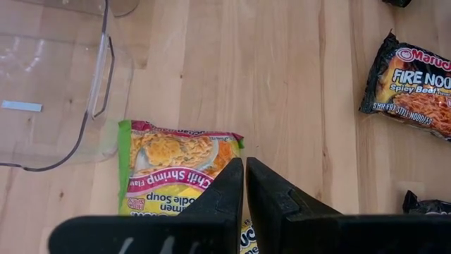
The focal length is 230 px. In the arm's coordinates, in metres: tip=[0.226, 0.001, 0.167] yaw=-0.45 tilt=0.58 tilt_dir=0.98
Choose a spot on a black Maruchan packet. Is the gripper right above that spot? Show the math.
Black Maruchan packet: at (407, 91)
Spot straight below the gripper: (223, 175)
Error right in the image: about 0.229 m
Error up in the image: about 0.103 m
Image right, in the arm's axes = (cos(yaw), sin(yaw)) = (cos(-0.45), sin(-0.45)) = (0.900, -0.435)
Image up, in the arm's axes = (-sin(yaw), cos(yaw)) = (0.435, 0.900)
Move = error right * image right + error up * image up = 0.229 * (0.900, -0.435) + 0.103 * (0.435, 0.900) = (0.251, -0.007) m
New position = tip + move = (0.226, 0.001) + (0.251, -0.007) = (0.477, -0.006) m
Length of the move = sqrt(0.251^2 + (-0.007)^2) = 0.251 m
Lined up (within 0.02 m)? 0.251 >= 0.02, so no
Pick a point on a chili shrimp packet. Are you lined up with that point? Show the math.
Chili shrimp packet: at (173, 159)
Spot straight below the gripper: (223, 175)
Error right in the image: about -0.057 m
Error up in the image: about 0.016 m
Image right, in the arm's axes = (cos(yaw), sin(yaw)) = (cos(-0.45), sin(-0.45)) = (0.900, -0.435)
Image up, in the arm's axes = (-sin(yaw), cos(yaw)) = (0.435, 0.900)
Move = error right * image right + error up * image up = -0.057 * (0.900, -0.435) + 0.016 * (0.435, 0.900) = (-0.044, 0.039) m
New position = tip + move = (0.226, 0.001) + (-0.044, 0.039) = (0.182, 0.040) m
Length of the move = sqrt((-0.044)^2 + 0.039^2) = 0.059 m
Lined up (within 0.02 m)? 0.059 >= 0.02, so no
